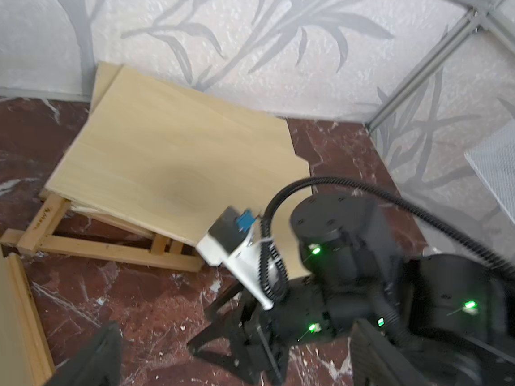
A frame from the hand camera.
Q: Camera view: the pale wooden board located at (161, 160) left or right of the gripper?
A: left
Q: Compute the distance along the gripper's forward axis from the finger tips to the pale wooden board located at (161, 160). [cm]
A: 38.8
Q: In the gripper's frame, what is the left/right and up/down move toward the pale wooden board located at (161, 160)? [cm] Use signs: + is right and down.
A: (-12.4, 13.5)
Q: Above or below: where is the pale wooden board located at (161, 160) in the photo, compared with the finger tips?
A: above
